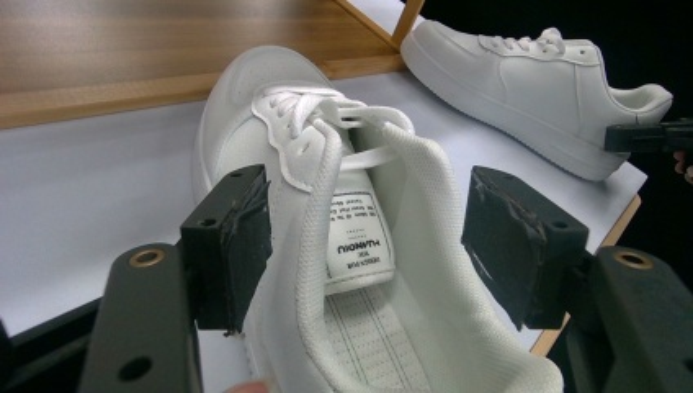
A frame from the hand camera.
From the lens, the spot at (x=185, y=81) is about 27.3 cm away.
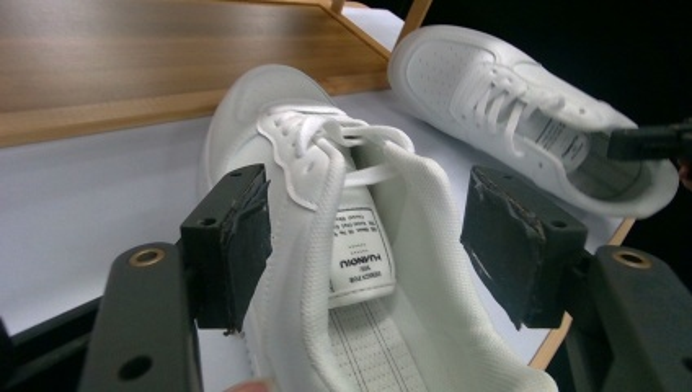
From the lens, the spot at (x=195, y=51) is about 33.7 cm away.
